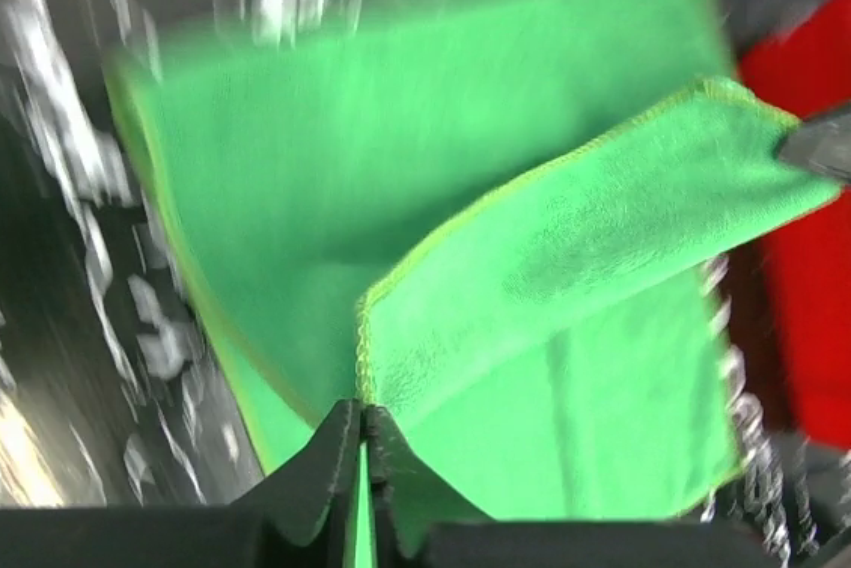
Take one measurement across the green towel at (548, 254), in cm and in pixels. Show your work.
Actual size ≈ 26.2 cm
Edge pixels: (196, 303), (784, 222)
Size in the image = √((784 − 196)² + (303 − 222)²) = 594 px
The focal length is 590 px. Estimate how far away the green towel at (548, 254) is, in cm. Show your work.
Depth = focal length × actual size / size in the image = 590 × 26.2 / 594 = 26.0 cm
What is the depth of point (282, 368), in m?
0.253
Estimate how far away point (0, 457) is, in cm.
22.0
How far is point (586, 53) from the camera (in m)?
0.306
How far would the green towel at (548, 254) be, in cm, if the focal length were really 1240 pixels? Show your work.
Depth = focal length × actual size / size in the image = 1240 × 26.2 / 594 = 54.7 cm
